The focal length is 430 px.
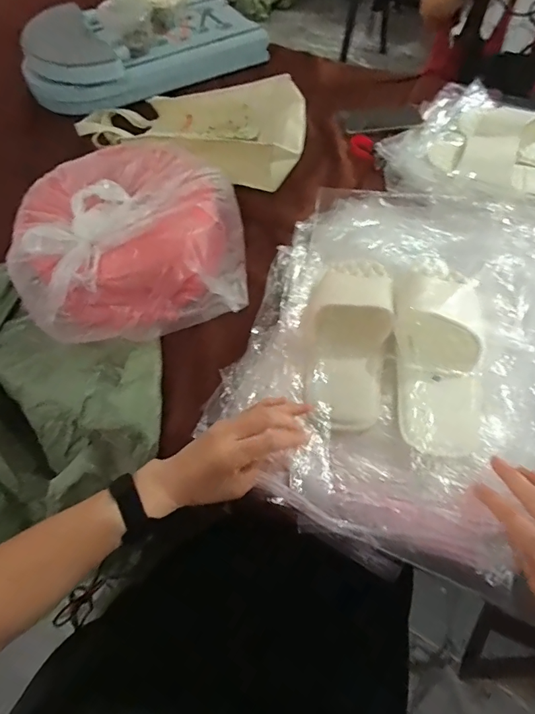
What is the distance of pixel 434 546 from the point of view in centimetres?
43.1

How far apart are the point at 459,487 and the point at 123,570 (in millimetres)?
614

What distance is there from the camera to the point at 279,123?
79.7 centimetres

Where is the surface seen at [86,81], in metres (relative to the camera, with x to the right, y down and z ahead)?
(-0.361, -0.548, 0.860)

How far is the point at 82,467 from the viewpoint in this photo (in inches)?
22.00

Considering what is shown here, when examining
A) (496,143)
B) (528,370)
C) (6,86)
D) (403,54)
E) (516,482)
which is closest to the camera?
(516,482)

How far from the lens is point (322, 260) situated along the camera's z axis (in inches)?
24.21

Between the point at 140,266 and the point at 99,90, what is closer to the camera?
the point at 140,266

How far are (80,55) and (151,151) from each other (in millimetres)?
572

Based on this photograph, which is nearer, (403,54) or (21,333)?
(21,333)

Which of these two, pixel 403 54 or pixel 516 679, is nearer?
pixel 516 679

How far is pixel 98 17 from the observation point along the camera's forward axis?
3.064ft

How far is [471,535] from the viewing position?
433 millimetres

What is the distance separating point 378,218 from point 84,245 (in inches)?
15.80

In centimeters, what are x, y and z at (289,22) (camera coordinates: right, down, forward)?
(11.1, -167.0, 216.0)

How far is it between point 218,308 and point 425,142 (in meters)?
0.51

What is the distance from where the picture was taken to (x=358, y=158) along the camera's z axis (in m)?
0.80

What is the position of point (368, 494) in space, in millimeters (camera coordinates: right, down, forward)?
(106, 144, 453)

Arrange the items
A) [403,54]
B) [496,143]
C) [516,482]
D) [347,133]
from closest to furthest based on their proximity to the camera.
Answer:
[516,482], [496,143], [347,133], [403,54]

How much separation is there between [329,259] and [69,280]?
0.34 metres

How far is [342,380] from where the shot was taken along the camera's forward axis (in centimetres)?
51.5

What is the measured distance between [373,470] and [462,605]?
74.4 centimetres

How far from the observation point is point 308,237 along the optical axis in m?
0.63
